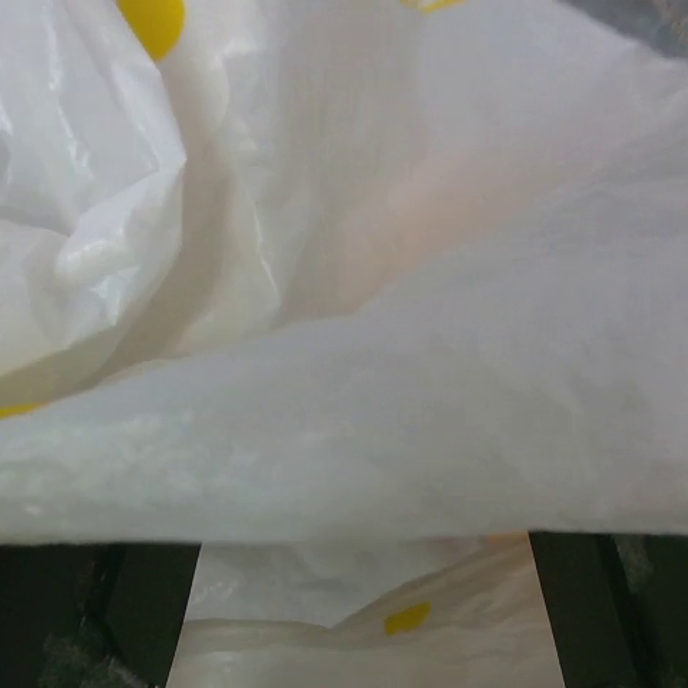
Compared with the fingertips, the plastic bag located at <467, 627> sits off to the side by 0.04 metres to the right.
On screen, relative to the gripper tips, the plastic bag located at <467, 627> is lower.
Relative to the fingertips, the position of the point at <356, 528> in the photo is lower.
